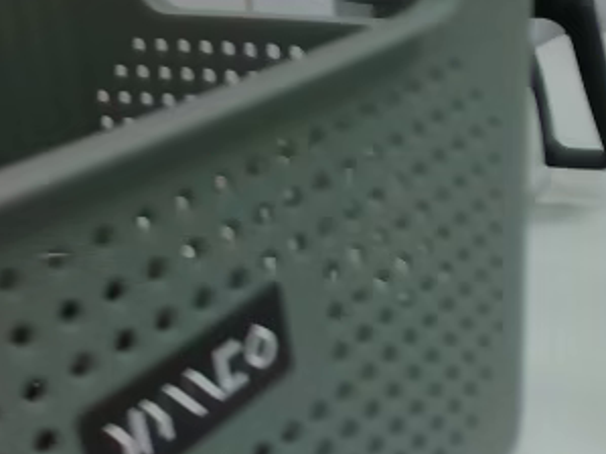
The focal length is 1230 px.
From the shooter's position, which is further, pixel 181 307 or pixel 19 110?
pixel 19 110

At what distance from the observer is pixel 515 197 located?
13.73 inches

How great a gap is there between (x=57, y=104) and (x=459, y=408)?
23.0 centimetres

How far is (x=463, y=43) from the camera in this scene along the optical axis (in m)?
0.31

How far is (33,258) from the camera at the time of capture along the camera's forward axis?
20.3cm

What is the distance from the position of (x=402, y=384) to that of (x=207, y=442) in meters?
0.07

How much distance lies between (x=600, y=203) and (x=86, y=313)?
425 mm

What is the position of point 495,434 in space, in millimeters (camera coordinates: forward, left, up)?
(361, -57, -62)

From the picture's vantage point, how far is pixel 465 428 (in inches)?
13.39

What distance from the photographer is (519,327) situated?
1.197ft

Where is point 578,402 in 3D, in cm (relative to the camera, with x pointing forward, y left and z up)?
(42.2, -9.6, -6.1)

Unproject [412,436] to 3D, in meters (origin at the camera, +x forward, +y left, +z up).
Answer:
(0.312, -0.028, -0.054)

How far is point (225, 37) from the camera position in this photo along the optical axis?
17.77 inches

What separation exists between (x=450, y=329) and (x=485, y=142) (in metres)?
0.05

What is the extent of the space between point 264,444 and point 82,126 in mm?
261

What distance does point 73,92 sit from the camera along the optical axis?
0.49 meters

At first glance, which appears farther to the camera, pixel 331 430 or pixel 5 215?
pixel 331 430

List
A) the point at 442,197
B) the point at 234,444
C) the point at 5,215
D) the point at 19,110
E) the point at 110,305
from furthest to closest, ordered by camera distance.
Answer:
the point at 19,110 > the point at 442,197 > the point at 234,444 > the point at 110,305 > the point at 5,215

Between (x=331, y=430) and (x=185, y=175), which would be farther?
(x=331, y=430)

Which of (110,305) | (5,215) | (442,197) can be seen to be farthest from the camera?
(442,197)

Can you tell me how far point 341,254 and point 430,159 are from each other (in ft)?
0.14

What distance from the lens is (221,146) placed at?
9.25 inches

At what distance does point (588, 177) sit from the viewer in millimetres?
633
